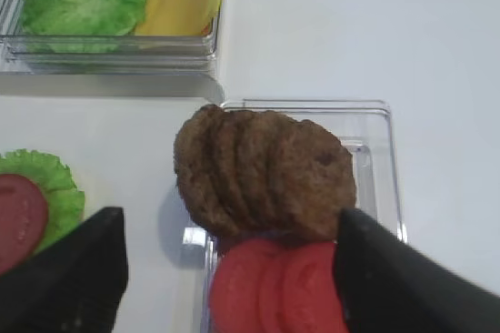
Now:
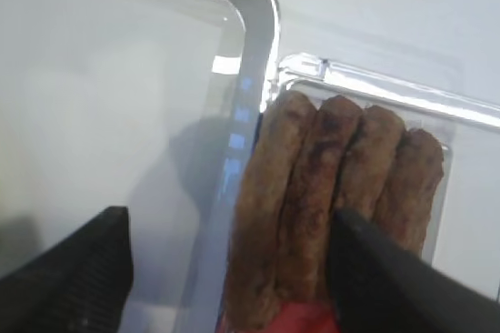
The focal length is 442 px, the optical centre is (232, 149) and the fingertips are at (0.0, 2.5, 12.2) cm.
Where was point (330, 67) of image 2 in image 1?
[249, 102]
